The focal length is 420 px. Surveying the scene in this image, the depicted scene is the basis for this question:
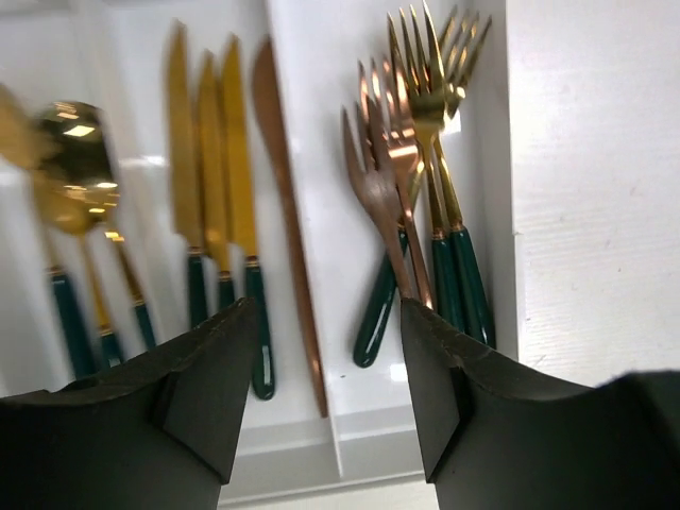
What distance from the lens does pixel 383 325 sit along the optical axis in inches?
9.40

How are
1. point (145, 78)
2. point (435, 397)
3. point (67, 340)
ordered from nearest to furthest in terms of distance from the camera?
point (435, 397) < point (145, 78) < point (67, 340)

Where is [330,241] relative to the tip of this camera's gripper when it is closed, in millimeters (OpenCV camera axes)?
(-1, -27, 85)

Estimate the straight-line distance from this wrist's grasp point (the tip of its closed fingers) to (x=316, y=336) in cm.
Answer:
9.5

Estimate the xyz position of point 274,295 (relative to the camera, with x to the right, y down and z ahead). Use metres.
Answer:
(-0.039, 0.020, 0.237)

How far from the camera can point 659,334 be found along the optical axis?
266 mm

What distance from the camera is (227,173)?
0.22 metres

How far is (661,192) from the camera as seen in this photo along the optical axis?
243 mm

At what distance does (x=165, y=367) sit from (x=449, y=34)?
204mm

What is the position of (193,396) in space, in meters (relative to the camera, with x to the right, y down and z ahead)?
(-0.032, 0.029, 0.088)

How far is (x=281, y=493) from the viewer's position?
0.757 ft

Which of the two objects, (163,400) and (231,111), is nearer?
(163,400)

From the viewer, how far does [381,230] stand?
22.1 centimetres

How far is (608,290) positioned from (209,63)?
0.27m

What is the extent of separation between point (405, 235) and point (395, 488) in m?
0.17

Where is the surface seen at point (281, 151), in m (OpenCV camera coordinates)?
(-0.033, -0.057, 0.217)

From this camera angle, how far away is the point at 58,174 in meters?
0.19

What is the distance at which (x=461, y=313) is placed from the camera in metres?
0.24

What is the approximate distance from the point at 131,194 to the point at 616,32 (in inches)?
10.73

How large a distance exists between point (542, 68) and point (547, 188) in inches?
2.57

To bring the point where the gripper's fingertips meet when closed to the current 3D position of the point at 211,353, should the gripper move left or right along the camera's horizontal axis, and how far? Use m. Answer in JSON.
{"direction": "left", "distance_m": 0.026}

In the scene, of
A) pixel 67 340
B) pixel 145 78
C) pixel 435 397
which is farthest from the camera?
pixel 67 340

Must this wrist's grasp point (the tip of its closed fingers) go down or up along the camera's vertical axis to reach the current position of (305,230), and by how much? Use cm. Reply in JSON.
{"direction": "up", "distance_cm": 3.3}

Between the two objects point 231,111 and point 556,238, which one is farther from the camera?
point 556,238

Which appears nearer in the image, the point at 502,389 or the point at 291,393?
the point at 502,389

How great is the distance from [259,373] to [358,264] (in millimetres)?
85

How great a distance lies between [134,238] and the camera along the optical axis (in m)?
0.22
